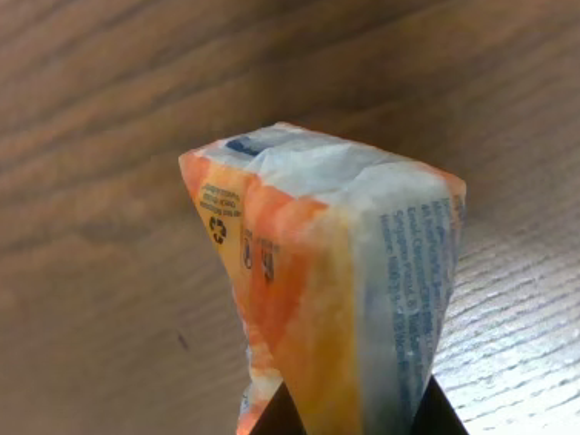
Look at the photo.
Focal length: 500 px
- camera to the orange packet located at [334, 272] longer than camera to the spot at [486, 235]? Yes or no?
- no
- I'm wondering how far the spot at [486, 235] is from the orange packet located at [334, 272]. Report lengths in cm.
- roughly 9 cm
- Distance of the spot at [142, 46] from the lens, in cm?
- Somewhere near 16 cm.
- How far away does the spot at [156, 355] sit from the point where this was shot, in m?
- 0.17 m.
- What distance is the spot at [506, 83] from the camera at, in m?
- 0.13 m or so.
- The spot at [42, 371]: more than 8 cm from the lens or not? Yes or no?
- yes
